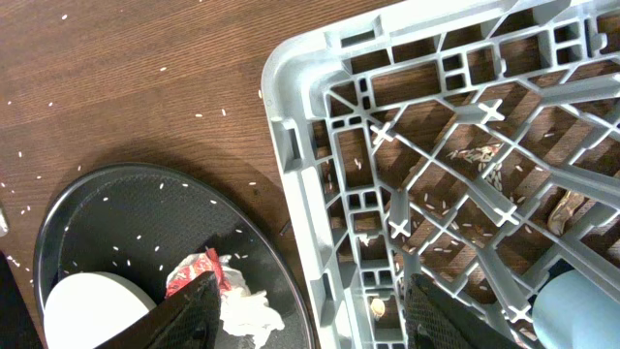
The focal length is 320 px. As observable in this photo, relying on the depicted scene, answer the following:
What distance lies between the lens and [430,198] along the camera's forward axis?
10.00 inches

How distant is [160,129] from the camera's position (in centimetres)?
32.1

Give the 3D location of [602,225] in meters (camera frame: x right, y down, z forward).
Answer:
(0.195, 0.034, 0.206)

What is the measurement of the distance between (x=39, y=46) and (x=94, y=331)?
0.346 meters

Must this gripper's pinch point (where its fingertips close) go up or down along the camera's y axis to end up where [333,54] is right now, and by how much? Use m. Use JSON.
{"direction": "up", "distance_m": 0.104}

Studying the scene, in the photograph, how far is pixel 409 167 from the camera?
0.254 metres

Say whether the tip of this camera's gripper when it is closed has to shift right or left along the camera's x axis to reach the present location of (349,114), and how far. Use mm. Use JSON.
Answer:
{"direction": "right", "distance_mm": 33}

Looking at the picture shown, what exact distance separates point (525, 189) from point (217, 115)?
0.266 metres

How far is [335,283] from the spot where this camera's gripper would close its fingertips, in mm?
122

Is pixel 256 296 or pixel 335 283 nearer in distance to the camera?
pixel 335 283

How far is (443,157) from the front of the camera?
0.246 m

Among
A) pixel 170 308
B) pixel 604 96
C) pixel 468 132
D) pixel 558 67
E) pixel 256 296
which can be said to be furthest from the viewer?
pixel 256 296

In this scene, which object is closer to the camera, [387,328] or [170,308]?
[170,308]

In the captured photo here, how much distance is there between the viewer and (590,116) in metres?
0.196

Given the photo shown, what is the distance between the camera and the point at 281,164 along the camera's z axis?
0.589 ft

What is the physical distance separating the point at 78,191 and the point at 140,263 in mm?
105

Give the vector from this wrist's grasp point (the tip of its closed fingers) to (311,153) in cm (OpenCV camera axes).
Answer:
(0.3, -4.8, 11.5)

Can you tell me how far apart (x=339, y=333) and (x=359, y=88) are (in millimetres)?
173

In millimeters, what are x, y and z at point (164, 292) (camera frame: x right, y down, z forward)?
(-160, 133, 350)

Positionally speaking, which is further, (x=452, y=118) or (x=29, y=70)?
(x=29, y=70)

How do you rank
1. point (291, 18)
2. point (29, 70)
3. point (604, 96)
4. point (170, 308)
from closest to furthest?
1. point (170, 308)
2. point (604, 96)
3. point (291, 18)
4. point (29, 70)

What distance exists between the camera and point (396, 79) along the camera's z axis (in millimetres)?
244

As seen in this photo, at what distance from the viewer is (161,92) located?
31.3cm

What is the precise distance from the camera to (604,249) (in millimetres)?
226

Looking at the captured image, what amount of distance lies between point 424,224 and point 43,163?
0.438 meters

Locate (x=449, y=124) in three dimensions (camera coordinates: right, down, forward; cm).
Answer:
(10.8, -3.7, 23.7)

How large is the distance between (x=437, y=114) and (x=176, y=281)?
291 millimetres
